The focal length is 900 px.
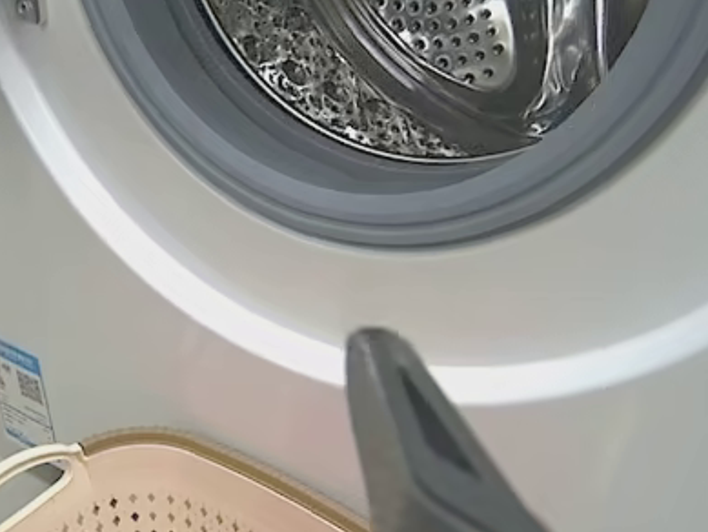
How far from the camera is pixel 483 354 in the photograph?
45.5cm

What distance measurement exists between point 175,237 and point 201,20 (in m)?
0.121

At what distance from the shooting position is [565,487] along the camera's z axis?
0.445 meters

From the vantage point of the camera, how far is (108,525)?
559 mm

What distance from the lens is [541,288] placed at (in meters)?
0.428

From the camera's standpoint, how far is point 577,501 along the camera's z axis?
44.5 centimetres

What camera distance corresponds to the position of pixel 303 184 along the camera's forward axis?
46.4 centimetres

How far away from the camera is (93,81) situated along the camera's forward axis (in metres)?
0.501

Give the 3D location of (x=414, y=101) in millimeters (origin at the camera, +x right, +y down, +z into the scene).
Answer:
(48, -143, 828)

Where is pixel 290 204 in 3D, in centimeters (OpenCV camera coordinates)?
(-3.3, -3.1, 46.8)

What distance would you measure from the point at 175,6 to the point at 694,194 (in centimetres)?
27.9

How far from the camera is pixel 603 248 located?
40.9 cm

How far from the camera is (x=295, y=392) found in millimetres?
501

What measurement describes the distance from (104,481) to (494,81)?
1.600 ft

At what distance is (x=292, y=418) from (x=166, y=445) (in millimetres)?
93

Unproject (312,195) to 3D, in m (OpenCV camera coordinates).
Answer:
(-0.022, -0.035, 0.462)
